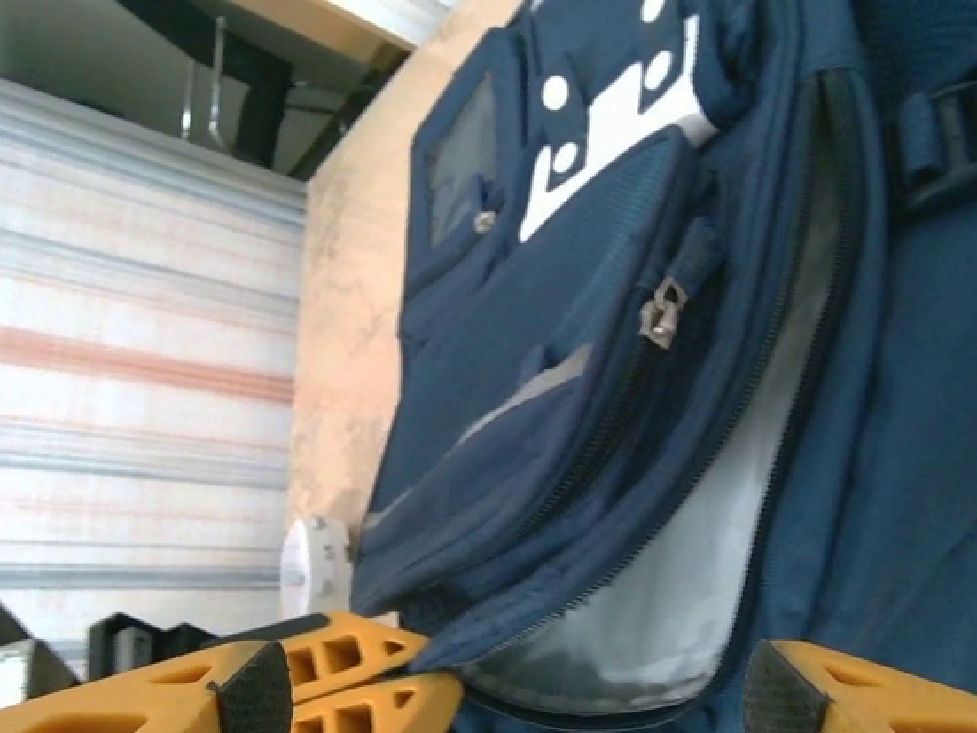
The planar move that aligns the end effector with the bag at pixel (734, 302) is 55 mm right and 20 mm up.
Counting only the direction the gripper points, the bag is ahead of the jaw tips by 103 mm.
